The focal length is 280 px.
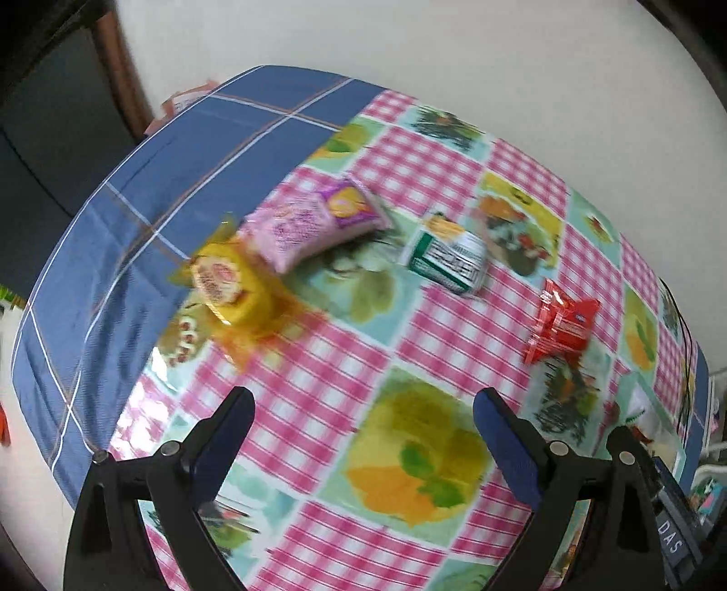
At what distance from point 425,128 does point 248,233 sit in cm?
24.9

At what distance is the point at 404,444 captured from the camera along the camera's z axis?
0.187 m

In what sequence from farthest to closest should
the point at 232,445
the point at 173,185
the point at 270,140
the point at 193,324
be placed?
the point at 270,140, the point at 173,185, the point at 193,324, the point at 232,445

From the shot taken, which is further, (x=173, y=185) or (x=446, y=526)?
(x=173, y=185)

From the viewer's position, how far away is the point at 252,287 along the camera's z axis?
174 mm

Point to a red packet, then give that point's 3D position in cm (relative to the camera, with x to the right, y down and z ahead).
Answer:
(561, 318), at (16.5, 0.5, 18.8)

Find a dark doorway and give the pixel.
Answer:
(46, 114)

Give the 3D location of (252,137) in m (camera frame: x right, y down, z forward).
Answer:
(-0.134, -0.215, 0.275)

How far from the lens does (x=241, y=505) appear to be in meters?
0.158

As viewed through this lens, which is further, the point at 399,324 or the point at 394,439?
the point at 399,324

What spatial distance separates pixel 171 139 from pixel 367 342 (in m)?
0.389

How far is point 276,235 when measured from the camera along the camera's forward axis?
197 millimetres

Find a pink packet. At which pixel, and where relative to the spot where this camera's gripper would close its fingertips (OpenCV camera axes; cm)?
(309,223), offset (-3.9, -10.1, 6.9)

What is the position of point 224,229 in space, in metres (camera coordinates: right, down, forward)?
(-0.107, -0.064, 0.192)

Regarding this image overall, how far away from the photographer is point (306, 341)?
205 mm

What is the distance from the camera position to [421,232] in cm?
21.1

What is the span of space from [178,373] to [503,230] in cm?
32.7

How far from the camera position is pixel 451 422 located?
19.5 centimetres

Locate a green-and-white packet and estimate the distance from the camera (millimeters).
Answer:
(450, 257), 209 millimeters

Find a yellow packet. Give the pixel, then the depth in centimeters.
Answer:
(227, 284), 17.1 centimeters

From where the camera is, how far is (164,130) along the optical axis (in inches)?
10.86

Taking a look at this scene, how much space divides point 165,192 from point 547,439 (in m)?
0.468
